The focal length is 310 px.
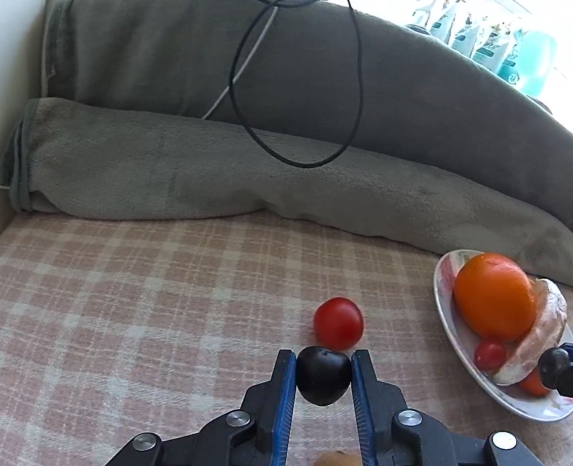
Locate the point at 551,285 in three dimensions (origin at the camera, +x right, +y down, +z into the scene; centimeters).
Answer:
(21.7, 3.5, 18.5)

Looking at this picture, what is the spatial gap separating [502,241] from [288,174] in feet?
0.860

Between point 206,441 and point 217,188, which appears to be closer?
point 206,441

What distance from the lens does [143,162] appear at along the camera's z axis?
0.245 m

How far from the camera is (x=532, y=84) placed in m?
0.480

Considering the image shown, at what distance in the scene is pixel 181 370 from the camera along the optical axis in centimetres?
15.7

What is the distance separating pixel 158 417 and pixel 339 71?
0.940ft

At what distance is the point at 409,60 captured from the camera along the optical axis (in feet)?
0.779

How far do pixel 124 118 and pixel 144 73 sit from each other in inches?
1.81

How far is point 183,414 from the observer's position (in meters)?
0.137

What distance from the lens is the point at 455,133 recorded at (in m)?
0.278

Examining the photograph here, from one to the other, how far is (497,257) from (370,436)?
20.7cm

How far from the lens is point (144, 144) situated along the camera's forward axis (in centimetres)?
24.5

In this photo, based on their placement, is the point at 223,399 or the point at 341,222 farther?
the point at 341,222

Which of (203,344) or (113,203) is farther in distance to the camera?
(113,203)

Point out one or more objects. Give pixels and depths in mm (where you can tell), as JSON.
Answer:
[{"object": "dark plum", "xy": [323, 375], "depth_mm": 107}, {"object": "red tomato", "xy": [338, 323], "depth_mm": 180}, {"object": "plate", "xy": [447, 297]}]

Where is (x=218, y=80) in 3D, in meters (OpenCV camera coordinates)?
(-0.064, -0.139, 0.254)

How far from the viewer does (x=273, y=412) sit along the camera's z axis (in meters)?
0.077
